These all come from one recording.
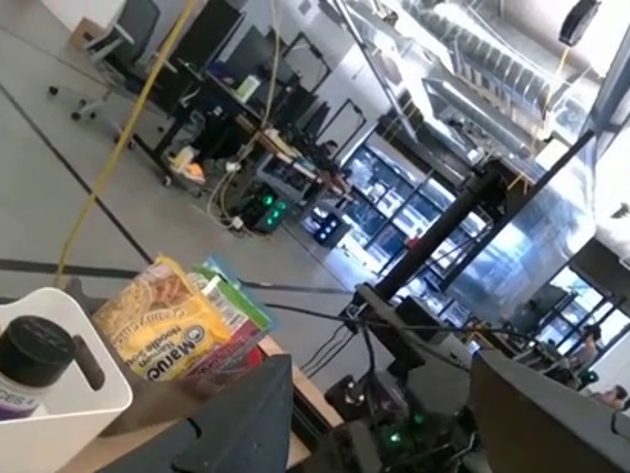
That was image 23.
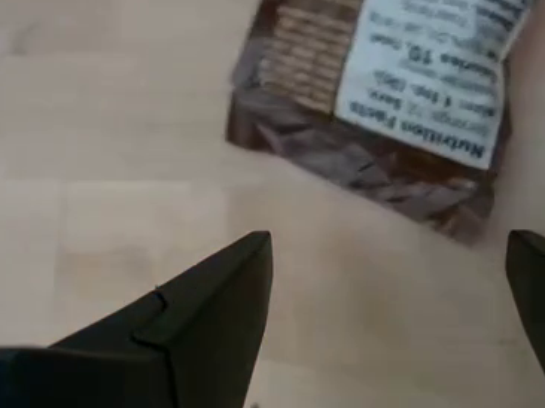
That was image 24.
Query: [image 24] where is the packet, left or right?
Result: right
